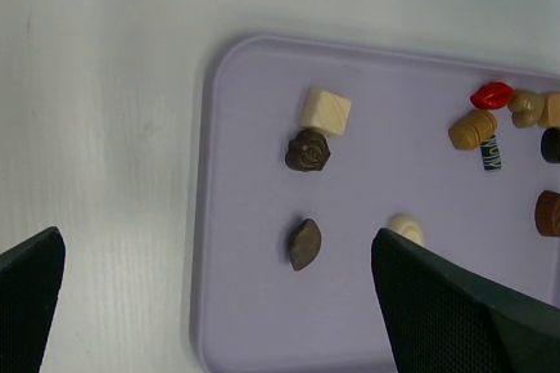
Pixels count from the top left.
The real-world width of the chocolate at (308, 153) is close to 26 millimeters.
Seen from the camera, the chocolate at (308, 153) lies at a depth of 307 millimeters.
